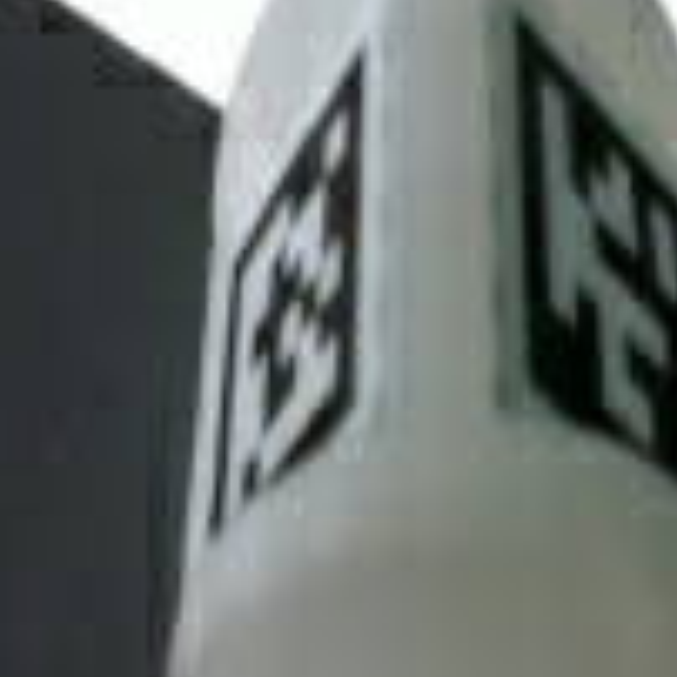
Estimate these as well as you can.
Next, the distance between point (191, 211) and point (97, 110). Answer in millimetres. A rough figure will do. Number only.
23
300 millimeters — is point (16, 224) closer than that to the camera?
yes
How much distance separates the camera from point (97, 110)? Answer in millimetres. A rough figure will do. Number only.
223
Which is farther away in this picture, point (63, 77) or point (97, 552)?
point (97, 552)
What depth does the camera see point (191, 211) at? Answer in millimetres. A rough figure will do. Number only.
232
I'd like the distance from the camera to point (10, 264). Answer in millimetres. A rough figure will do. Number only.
240
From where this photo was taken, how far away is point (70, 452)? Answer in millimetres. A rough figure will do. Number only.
262
